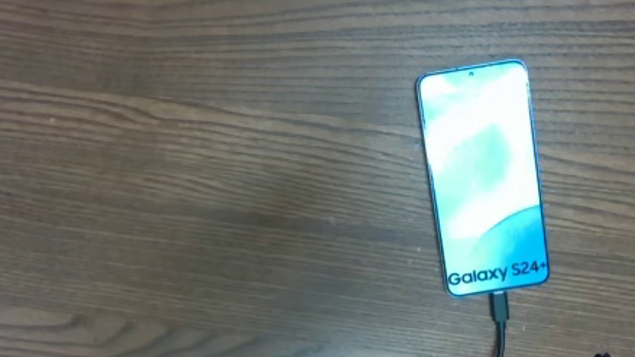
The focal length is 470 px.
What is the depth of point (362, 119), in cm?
32.8
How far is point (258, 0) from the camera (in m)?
0.319
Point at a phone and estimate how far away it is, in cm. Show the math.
Position in the image: (475, 99)
Endpoints: (470, 66), (500, 290)
Apparent size = sqrt((500 - 470)^2 + (290 - 66)^2) = 226 px
Actual size: about 15.7 cm
Distance = focal length * actual size / apparent size = 470 * 15.7 / 226 = 32.7 cm
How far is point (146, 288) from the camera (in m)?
0.341
